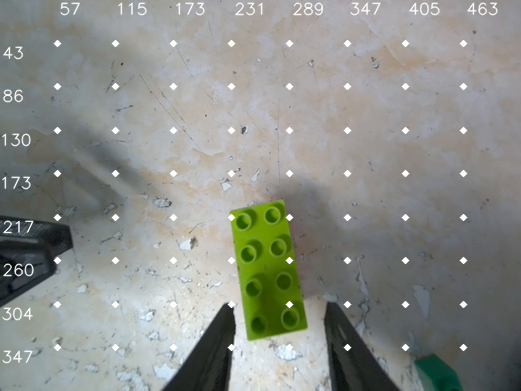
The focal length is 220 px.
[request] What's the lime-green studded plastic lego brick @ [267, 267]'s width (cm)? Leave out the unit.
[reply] 3.0
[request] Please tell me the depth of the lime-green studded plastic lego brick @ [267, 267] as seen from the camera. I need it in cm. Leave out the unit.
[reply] 11.1
